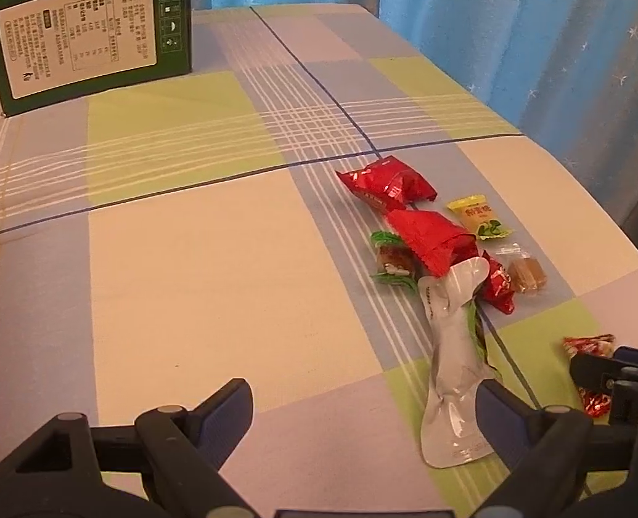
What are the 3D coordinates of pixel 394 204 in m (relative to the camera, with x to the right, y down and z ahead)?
(0.046, -0.034, 0.282)

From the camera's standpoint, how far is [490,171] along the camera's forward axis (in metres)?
0.356

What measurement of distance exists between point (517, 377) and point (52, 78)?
457 millimetres

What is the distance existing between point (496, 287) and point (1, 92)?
45.9cm

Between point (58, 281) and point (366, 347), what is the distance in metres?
0.187

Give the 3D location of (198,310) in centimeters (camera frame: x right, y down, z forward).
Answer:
(-6.6, 2.7, 24.6)

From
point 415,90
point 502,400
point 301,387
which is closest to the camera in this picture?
point 502,400

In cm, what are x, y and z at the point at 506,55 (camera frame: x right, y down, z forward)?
(33.7, -38.3, 74.2)

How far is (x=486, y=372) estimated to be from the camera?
0.676 ft

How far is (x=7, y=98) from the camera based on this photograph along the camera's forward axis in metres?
0.353

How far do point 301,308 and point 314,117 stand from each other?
0.195 m

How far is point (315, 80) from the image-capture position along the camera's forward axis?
17.05 inches

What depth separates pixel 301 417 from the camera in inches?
8.24

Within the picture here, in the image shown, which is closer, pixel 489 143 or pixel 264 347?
pixel 264 347

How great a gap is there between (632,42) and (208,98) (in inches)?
33.89

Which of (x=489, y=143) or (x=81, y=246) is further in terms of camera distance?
(x=489, y=143)

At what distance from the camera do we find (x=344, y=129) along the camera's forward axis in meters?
0.374

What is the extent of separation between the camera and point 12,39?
317mm

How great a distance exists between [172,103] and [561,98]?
83.2 centimetres

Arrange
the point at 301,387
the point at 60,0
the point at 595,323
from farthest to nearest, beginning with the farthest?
the point at 60,0 > the point at 595,323 > the point at 301,387

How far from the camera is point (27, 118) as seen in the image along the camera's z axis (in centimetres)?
36.4

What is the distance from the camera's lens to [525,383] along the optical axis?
0.227 m

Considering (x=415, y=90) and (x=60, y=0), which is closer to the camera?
(x=60, y=0)
